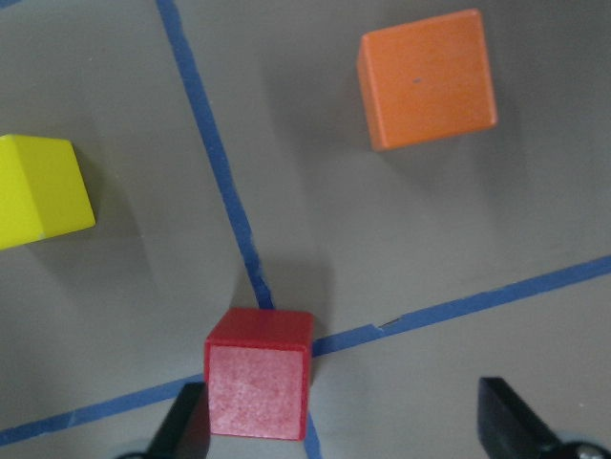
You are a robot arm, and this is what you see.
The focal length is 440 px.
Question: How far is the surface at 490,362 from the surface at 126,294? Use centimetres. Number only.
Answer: 21.3

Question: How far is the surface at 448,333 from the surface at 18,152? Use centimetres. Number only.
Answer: 23.7

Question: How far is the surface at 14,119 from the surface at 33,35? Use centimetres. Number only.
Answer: 4.7

